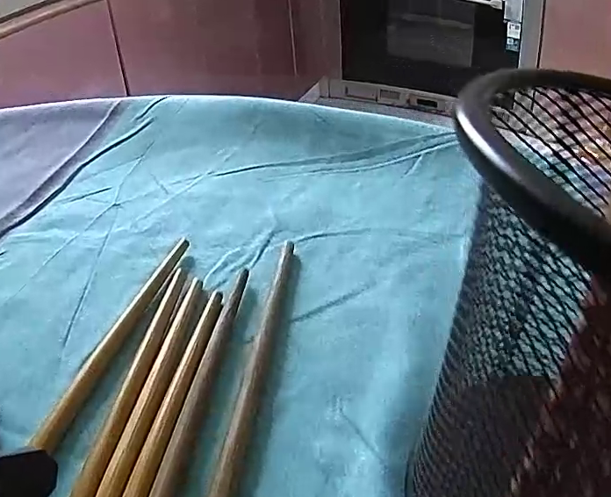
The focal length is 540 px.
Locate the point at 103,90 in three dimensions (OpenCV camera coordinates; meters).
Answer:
(-0.395, -0.348, 1.037)

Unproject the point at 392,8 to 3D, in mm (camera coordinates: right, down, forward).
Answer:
(395, -1043, 2126)

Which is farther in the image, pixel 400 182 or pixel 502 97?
pixel 400 182

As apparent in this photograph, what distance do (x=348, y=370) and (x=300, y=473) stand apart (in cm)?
3.9

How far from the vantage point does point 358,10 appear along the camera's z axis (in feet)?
7.142

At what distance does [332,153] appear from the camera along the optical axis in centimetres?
27.2

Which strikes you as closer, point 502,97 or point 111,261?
point 502,97

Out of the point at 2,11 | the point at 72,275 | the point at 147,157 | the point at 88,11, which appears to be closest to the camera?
the point at 72,275

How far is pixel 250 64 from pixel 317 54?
2.337 ft

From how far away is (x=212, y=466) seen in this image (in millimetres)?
131

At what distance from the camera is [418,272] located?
197 mm

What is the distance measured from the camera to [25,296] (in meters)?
0.191

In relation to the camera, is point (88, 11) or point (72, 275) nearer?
point (72, 275)

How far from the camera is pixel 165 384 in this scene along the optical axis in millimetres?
153

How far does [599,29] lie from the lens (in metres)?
1.829

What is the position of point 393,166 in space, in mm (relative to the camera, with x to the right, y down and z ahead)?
(43, -41, 260)

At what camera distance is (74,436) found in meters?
0.138

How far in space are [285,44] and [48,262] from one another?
6.330ft

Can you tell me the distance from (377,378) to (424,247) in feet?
0.235

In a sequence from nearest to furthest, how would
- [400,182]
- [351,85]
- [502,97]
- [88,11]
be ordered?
[502,97]
[400,182]
[88,11]
[351,85]

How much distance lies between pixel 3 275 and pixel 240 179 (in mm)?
116

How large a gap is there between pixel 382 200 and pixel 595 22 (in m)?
2.174

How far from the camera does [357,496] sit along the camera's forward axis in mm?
124
